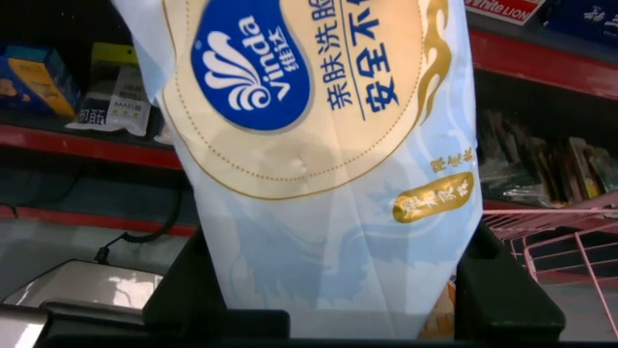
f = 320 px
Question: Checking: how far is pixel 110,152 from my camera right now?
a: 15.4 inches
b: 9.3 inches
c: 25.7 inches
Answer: c

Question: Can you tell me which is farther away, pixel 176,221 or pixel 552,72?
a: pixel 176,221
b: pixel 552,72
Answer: a

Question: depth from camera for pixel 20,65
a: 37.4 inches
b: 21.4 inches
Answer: b

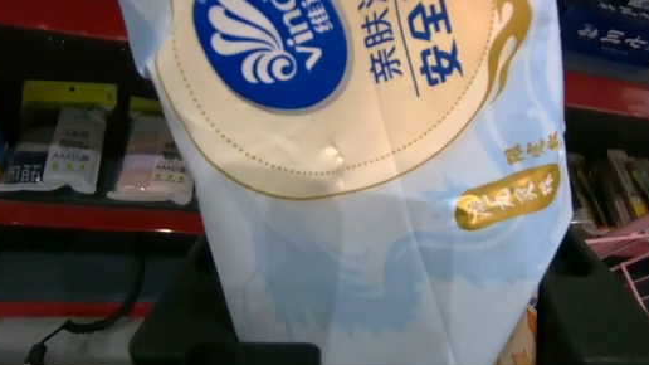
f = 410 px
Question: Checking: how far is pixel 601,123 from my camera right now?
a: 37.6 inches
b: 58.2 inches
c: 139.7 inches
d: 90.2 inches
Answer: a

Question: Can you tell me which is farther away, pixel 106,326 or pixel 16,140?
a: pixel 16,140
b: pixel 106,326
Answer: b

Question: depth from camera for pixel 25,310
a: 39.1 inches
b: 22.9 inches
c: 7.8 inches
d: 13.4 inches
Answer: a

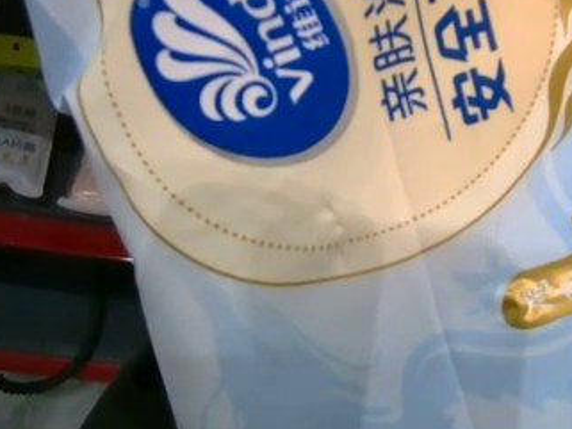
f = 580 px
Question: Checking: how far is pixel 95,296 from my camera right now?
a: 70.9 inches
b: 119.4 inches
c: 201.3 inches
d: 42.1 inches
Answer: d

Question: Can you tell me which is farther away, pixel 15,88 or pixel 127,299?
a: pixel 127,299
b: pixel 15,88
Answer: a

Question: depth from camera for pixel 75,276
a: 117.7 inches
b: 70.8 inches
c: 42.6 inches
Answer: c

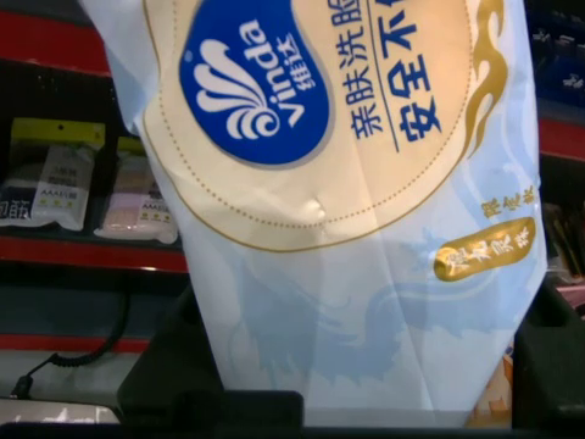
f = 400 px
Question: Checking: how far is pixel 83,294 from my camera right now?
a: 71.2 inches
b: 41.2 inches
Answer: b

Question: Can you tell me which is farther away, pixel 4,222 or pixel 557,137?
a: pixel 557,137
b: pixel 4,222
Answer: b

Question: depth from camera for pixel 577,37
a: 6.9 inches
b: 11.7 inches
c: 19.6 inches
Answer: c

